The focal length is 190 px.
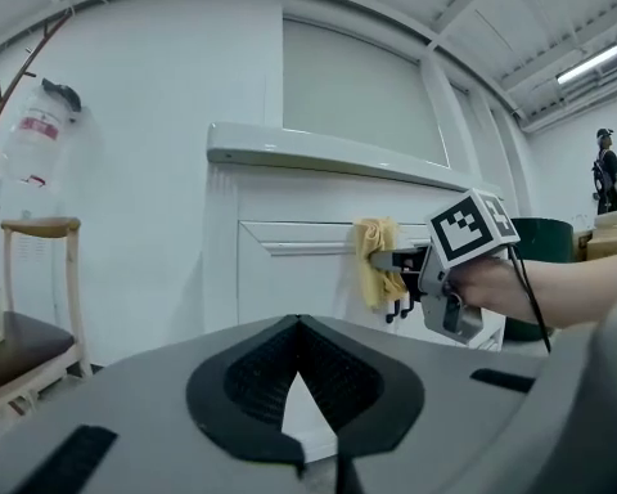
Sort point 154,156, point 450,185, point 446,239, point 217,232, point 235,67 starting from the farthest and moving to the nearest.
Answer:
1. point 235,67
2. point 154,156
3. point 450,185
4. point 217,232
5. point 446,239

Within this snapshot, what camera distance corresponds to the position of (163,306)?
24.72 inches

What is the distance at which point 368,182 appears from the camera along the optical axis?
0.349 metres

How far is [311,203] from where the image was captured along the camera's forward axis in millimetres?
310

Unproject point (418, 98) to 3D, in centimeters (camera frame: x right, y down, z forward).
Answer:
(104.5, -131.7, 135.0)

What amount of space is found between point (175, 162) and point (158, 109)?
1.027 feet

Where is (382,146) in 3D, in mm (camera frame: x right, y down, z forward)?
(505, -659, 1150)

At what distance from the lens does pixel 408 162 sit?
35.4 cm

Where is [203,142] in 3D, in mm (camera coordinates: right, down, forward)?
(-446, -439, 681)

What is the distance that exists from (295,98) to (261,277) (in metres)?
1.175

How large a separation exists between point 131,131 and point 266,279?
0.946 meters

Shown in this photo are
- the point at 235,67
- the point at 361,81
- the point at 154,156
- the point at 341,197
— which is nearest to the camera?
the point at 341,197

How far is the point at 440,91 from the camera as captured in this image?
1.386m

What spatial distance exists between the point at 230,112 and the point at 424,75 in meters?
2.158

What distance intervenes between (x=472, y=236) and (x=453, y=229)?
0.070 ft

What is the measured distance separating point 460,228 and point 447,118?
2067 millimetres

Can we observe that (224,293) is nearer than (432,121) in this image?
Yes

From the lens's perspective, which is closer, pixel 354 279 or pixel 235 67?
pixel 354 279

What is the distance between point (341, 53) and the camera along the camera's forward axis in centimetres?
111.1

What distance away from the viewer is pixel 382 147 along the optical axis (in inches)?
45.32

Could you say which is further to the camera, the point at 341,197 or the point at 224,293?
the point at 341,197

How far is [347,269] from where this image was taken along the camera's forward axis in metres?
0.334

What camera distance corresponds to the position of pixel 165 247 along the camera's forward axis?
2.081 feet
